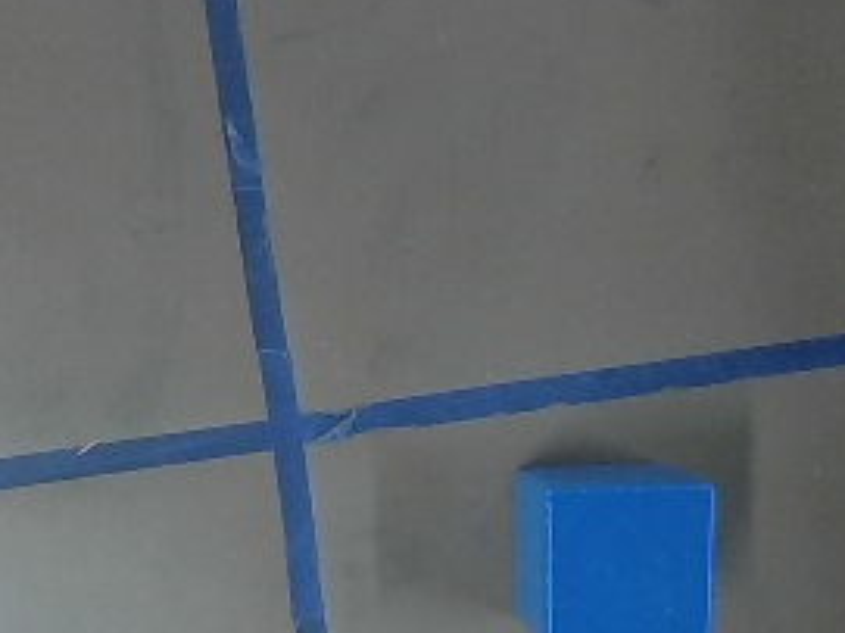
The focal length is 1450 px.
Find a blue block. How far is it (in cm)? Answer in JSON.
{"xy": [615, 541], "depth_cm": 41.8}
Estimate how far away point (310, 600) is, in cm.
47.2
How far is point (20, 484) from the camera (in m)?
0.47
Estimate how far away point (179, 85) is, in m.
0.45
